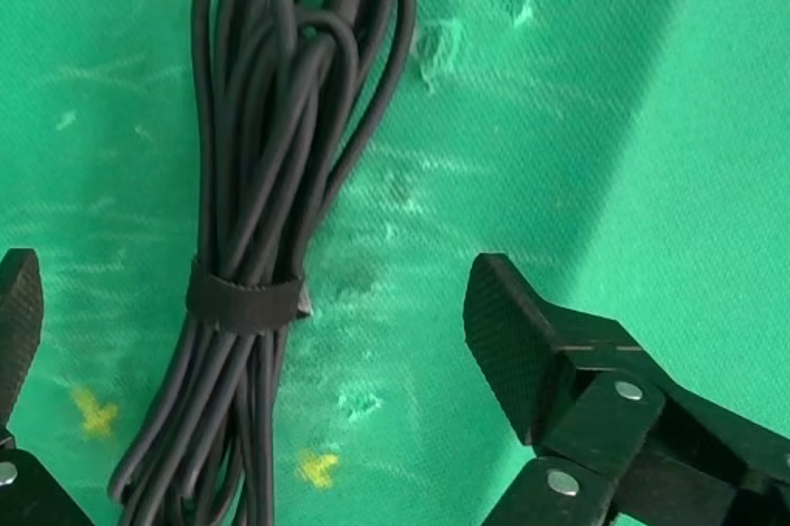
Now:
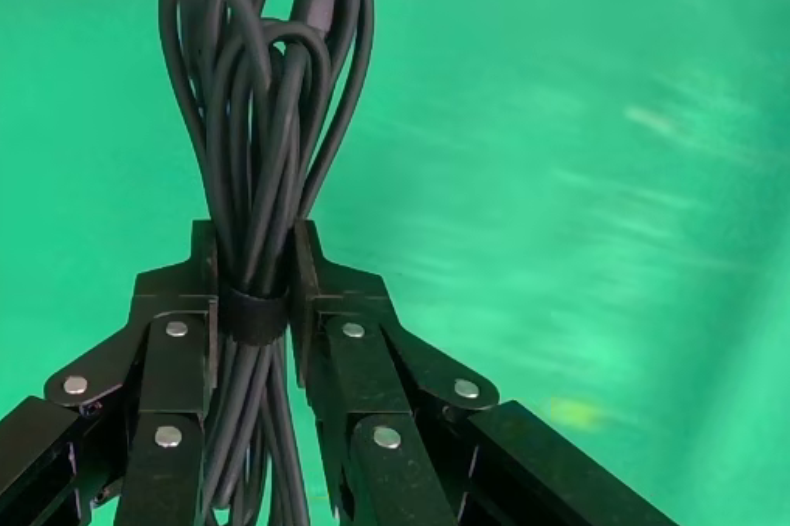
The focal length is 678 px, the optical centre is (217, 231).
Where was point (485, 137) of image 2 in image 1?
[71, 152]
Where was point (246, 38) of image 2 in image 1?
moved
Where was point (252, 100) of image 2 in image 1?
moved
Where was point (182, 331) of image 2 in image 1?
on the gripper
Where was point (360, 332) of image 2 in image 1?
on the gripper
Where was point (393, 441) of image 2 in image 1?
on the gripper
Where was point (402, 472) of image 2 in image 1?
on the gripper
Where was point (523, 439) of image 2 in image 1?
on the gripper
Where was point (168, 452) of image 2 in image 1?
on the gripper
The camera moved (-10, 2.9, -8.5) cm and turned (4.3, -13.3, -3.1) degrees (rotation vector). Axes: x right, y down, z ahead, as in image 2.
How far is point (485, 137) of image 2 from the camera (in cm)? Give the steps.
Same point in image 1: (71, 152)
Lens distortion: small
Without the rotation = (71, 152) rotated by (-4.3, 13.3, 3.1) degrees = (234, 201)
Disparity in x = 234 - 485 = -251 px
Pixels from centre = 234 - 217 = 17 px
Depth = (focal length × move right - pixels from centre × move ahead) / disparity = (678 × (-10) - 17 × (-8.5)) / (-251) = (-6780 - (-144.5)) / (-251) = -6635.5 / (-251) = 26.4 cm
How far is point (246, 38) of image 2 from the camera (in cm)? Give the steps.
Same point in image 1: it moved, so can't triangulate
Depth ≈ 13.5 cm
